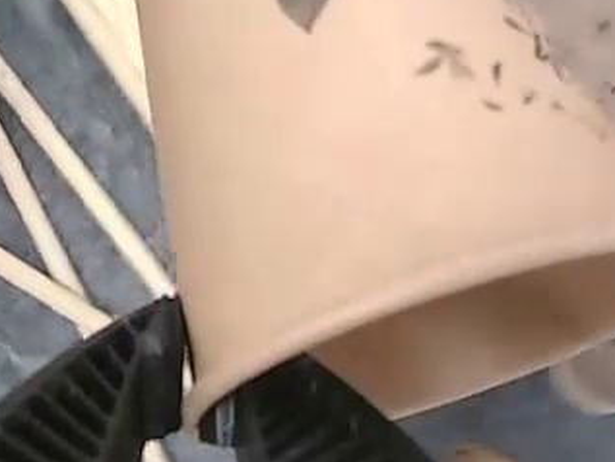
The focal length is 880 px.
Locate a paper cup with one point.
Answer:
[373,113]

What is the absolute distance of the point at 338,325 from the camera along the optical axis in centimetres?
9.9

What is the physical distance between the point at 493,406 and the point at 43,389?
0.628ft

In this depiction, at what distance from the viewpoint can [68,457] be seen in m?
0.097

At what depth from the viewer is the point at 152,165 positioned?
247mm

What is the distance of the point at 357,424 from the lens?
0.106 metres

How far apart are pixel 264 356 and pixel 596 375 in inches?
6.76

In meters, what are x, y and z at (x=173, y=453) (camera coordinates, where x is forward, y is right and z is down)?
(0.240, -0.036, 0.060)

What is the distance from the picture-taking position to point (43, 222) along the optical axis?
234 mm

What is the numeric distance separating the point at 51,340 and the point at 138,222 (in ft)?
0.130

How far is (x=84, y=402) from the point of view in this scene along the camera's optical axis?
0.106 meters

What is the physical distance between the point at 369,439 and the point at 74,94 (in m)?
0.169

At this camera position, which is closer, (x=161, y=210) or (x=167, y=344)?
(x=167, y=344)

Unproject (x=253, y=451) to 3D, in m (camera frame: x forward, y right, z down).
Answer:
(0.103, -0.006, 0.025)

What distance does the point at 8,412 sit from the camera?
100 mm

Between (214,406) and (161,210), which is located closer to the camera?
(214,406)

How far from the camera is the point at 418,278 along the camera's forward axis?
97mm
